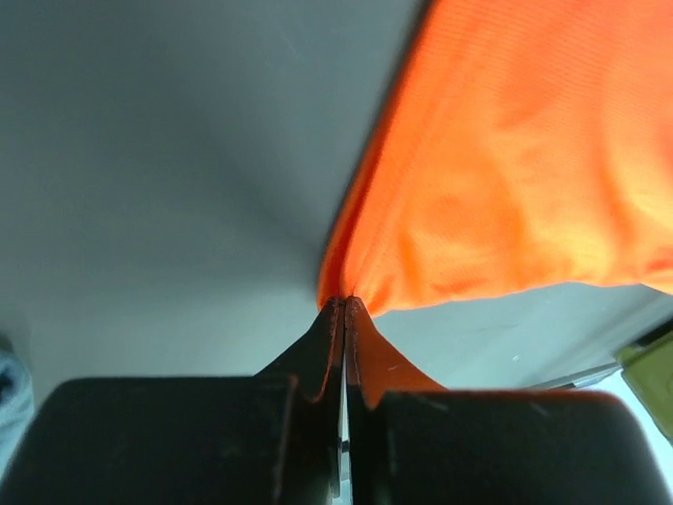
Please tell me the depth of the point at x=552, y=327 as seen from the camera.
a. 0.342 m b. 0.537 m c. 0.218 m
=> a
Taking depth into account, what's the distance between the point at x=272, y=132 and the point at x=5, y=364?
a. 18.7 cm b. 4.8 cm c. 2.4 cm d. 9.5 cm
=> d
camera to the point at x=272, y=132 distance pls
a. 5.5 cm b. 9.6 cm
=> b
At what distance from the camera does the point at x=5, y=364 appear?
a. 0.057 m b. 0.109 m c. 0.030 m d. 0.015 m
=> b
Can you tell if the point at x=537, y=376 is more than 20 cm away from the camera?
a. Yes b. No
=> a
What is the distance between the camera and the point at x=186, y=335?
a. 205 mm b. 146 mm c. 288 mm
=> b
